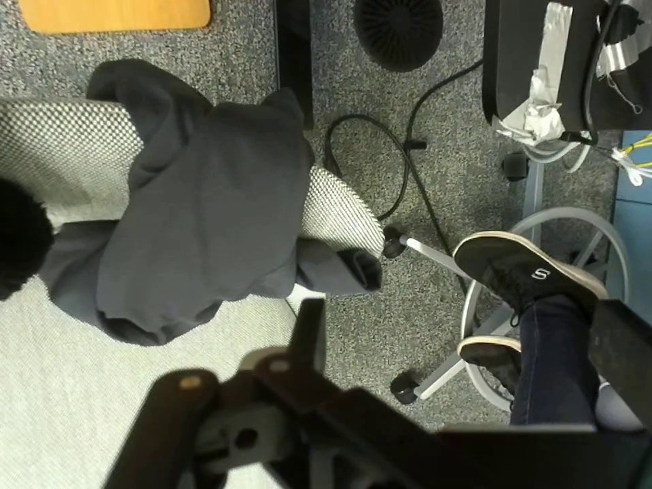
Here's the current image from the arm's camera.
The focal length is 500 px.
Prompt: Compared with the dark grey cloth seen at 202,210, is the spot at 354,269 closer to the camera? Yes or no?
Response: No

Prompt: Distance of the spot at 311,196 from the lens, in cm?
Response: 29.8 cm

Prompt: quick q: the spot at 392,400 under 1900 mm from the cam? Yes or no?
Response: Yes

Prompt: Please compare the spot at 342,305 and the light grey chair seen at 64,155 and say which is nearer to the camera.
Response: The light grey chair seen at 64,155

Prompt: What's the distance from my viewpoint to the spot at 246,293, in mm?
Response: 338 mm

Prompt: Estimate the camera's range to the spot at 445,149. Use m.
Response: 1.298 m

